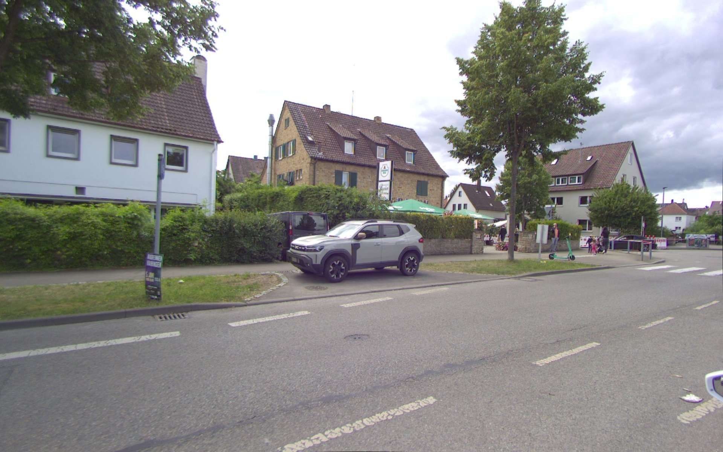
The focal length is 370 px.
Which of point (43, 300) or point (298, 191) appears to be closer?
point (43, 300)

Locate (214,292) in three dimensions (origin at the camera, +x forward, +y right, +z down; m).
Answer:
(7.51, -3.04, 1.24)

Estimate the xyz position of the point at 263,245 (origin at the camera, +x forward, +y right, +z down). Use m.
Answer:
(13.54, -3.68, 0.59)

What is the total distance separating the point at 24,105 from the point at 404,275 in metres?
9.80

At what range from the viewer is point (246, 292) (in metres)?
8.02

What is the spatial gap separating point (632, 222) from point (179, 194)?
44.4 metres

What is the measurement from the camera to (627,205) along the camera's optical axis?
40.2 meters

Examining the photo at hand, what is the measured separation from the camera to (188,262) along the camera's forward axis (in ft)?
39.5

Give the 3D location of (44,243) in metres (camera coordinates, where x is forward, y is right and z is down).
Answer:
(10.00, -8.62, 0.37)

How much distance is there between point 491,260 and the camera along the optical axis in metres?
14.9

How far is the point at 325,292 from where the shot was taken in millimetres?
8311

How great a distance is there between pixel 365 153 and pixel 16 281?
90.4ft

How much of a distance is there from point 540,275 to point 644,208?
3707 cm

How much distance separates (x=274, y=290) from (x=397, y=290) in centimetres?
285

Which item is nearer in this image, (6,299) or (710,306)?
(6,299)

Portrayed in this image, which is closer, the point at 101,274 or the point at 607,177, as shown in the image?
the point at 101,274

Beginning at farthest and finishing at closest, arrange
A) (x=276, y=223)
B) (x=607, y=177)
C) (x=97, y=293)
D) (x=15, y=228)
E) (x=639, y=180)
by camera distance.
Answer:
(x=639, y=180)
(x=607, y=177)
(x=276, y=223)
(x=15, y=228)
(x=97, y=293)

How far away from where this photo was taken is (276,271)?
35.9ft

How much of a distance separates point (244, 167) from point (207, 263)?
48628 millimetres

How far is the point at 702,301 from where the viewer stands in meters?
7.93

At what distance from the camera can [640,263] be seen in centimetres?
1641

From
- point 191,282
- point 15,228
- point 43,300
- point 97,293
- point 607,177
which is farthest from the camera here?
point 607,177

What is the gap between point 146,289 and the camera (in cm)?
705
